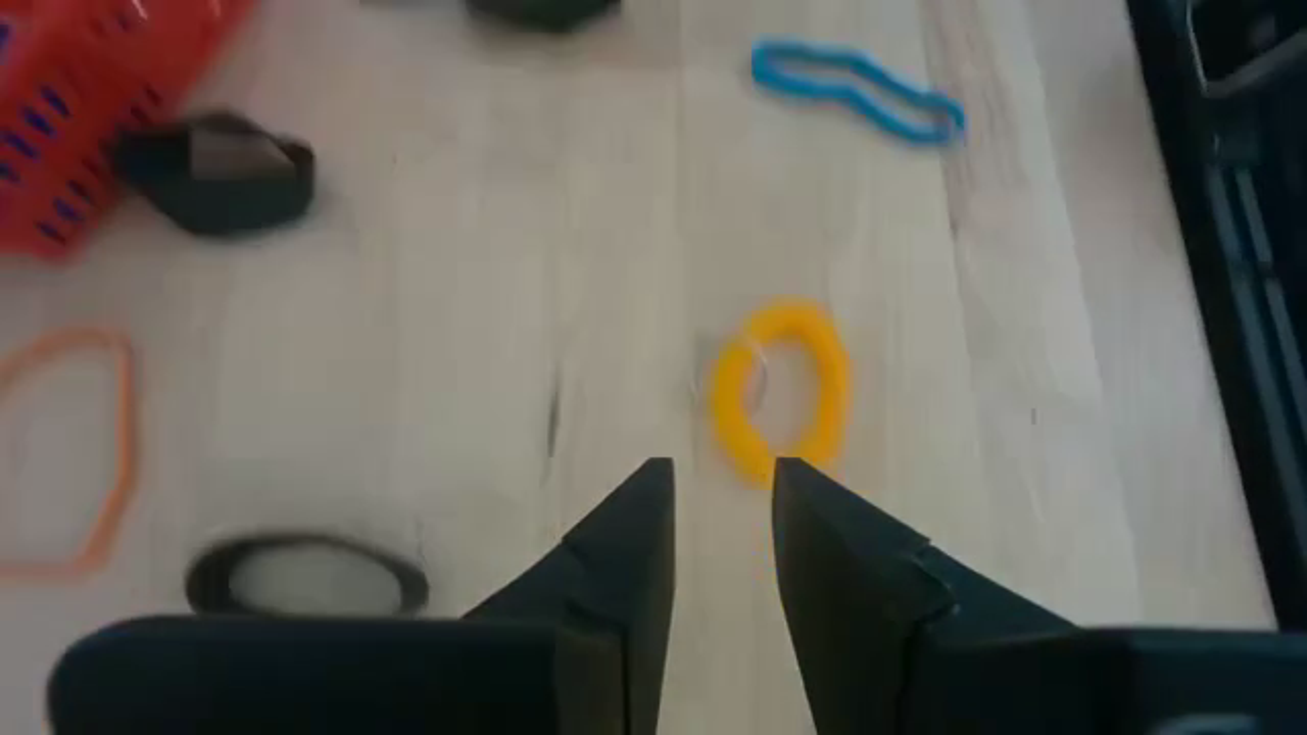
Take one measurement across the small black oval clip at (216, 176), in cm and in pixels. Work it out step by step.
Actual size ≈ 3.6 cm
Opposite edges: (202, 115), (231, 236)
Apparent size = √((231 - 202)² + (236 - 115)²) = 124 px
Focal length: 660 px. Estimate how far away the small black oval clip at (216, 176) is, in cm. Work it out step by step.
Depth = focal length × actual size / apparent size = 660 × 3.6 / 124 = 19.2 cm
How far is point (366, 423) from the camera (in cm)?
19.1
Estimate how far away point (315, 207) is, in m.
0.205
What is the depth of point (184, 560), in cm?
17.7
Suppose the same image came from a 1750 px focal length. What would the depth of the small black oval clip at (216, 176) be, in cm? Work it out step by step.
Depth = focal length × actual size / apparent size = 1750 × 3.6 / 124 = 50.8 cm
